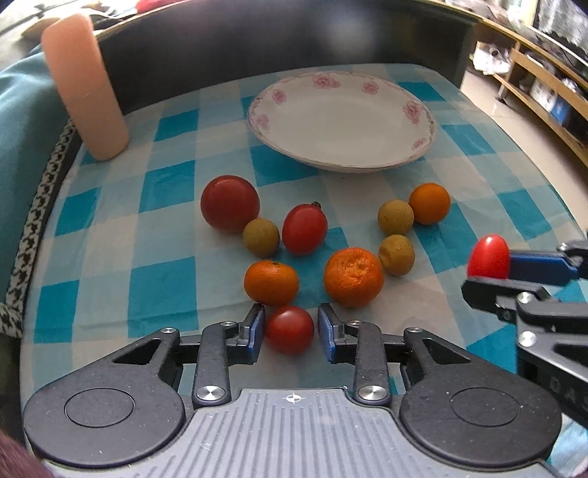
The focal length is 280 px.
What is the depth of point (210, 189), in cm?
18.1
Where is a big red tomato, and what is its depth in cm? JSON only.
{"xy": [230, 203], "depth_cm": 18.1}
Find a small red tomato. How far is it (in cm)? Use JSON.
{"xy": [290, 334], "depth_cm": 14.4}
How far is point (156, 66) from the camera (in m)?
0.278
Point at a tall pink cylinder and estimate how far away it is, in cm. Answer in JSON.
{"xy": [85, 85], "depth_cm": 18.2}
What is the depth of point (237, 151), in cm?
25.7
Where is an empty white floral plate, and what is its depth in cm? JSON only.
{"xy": [415, 110], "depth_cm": 24.6}
